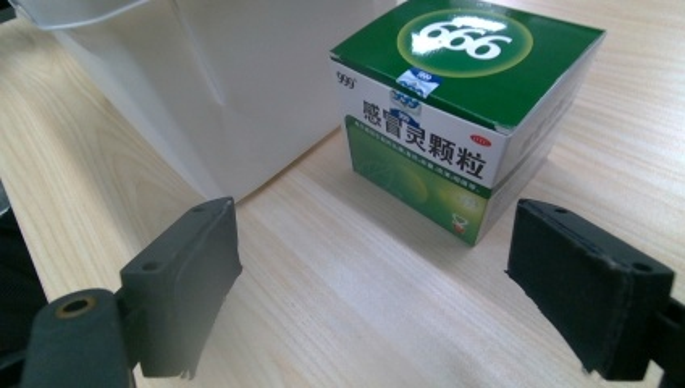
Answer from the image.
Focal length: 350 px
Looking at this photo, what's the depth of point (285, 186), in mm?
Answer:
Its depth is about 210 millimeters.
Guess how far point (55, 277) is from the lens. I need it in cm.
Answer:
I'd say 19.5 centimeters.
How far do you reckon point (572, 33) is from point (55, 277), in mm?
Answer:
Roughly 280 millimeters in a straight line.
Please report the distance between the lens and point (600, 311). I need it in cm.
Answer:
It's 6.9 centimeters away.
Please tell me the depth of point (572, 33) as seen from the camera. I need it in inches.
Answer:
5.4 inches or so.
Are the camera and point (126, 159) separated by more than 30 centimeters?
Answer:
Nope
